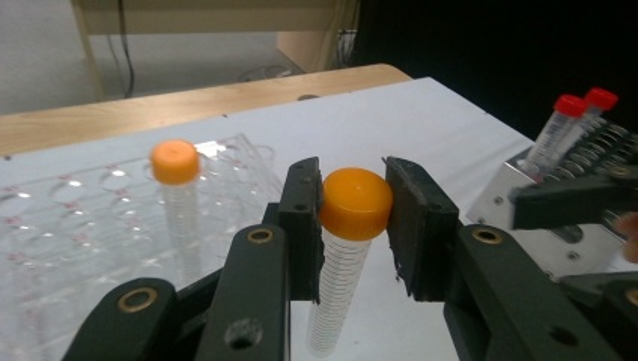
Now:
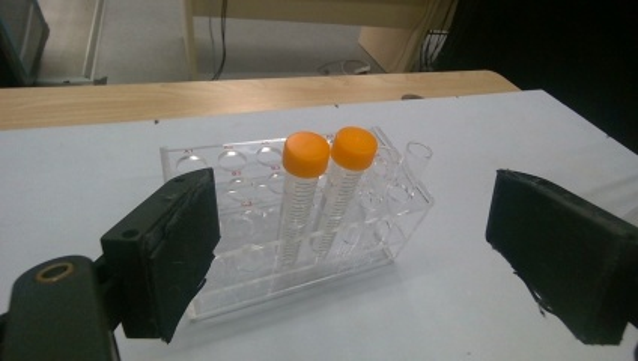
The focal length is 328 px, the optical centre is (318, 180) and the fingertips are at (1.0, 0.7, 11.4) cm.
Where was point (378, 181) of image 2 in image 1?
[240, 188]
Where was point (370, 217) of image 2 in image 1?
[229, 227]
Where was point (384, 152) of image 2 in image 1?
[247, 158]
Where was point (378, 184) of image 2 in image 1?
[240, 191]
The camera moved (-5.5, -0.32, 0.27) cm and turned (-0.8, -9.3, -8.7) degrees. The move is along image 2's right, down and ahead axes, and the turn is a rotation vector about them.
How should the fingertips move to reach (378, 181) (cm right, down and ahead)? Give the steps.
In image 1: (240, 188)
Lens distortion: small
Corrected for the turn = (240, 188) rotated by (0.8, 9.3, 8.7) degrees = (294, 176)
Parallax in x = 294 - 378 = -84 px
Pixels from centre = 294 - 318 = -24 px
Depth = (focal length * move right - pixels from centre * move ahead) / parallax = (328 * (-5.5) - (-24) * 0.27) / (-84) = (-1804 - (-6.48)) / (-84) = -1797.52 / (-84) = 21.4 cm
Right of the camera = (x - centre x) * depth / focal length = (378 - 318) * 21.4 / 328 = 3.9 cm
Down from the camera = (y - centre y) * depth / focal length = (181 - 180) * 21.4 / 328 = 0.1 cm
Offset = (right, down, depth) - fingertips = (3.9, 0.1, 21.4) - (1.0, 0.7, 11.4) = (2.9, -0.6, 10.0) cm
Would closing now pinch that exact spot? no
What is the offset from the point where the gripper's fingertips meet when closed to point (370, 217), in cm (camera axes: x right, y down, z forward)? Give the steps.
In image 1: (229, 227)
Lens distortion: small
Corrected for the turn = (229, 227) rotated by (0.8, 9.3, 8.7) degrees = (279, 211)
Parallax in x = 279 - 370 = -91 px
Pixels from centre = 279 - 318 = -39 px
Depth = (focal length * move right - pixels from centre * move ahead) / parallax = (328 * (-5.5) - (-39) * 0.27) / (-91) = (-1804 - (-10.53)) / (-91) = -1793.47 / (-91) = 19.7 cm
Right of the camera = (x - centre x) * depth / focal length = (370 - 318) * 19.7 / 328 = 3.1 cm
Down from the camera = (y - centre y) * depth / focal length = (217 - 180) * 19.7 / 328 = 2.2 cm
Offset = (right, down, depth) - fingertips = (3.1, 2.2, 19.7) - (1.0, 0.7, 11.4) = (2.1, 1.5, 8.3) cm
Would closing now pinch that exact spot? no
